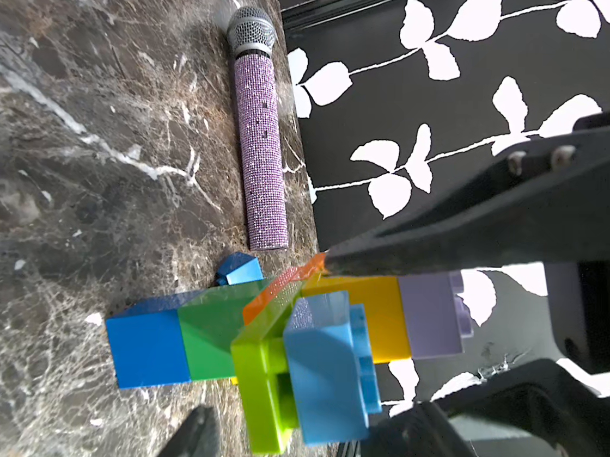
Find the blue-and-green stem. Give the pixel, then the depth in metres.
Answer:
(145, 352), 0.171 metres

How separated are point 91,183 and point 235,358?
0.12 meters

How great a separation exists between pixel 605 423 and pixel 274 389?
0.303ft

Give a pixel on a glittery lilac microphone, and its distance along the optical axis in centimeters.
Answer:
(261, 142), 34.8 centimeters

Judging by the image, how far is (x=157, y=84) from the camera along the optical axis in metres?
0.24

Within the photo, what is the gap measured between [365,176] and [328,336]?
630 millimetres

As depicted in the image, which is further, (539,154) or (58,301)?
(58,301)

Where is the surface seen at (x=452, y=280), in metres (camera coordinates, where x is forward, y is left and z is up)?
(0.138, -0.056, -0.018)

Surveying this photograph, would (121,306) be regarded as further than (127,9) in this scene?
No

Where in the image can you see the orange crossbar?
[278, 286]

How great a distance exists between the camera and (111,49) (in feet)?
0.68

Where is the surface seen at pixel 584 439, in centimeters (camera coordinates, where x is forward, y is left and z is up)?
(10.0, -7.5, -5.3)

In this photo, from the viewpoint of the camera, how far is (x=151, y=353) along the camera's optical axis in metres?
0.17

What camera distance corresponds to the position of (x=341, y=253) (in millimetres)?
97

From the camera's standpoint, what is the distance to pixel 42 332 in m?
0.14

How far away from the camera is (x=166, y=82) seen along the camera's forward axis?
0.840 ft

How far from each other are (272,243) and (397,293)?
0.685 ft

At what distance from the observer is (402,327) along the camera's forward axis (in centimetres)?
14.2

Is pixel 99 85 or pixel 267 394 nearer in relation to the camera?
pixel 267 394

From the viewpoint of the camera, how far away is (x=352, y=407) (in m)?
0.10
